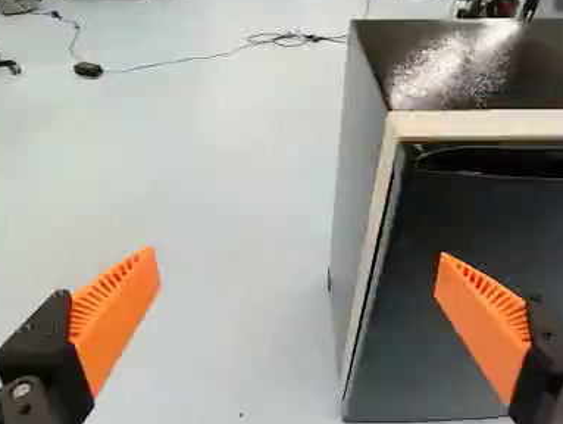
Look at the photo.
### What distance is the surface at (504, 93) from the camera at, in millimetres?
Somewhere near 405 mm.

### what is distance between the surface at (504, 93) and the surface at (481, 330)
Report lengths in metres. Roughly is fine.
Close to 0.38 m.

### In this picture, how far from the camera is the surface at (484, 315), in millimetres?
Around 137 mm.

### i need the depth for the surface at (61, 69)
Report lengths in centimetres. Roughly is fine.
The depth is 241 cm.

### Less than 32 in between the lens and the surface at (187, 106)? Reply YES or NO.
NO

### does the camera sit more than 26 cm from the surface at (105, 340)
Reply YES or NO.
NO

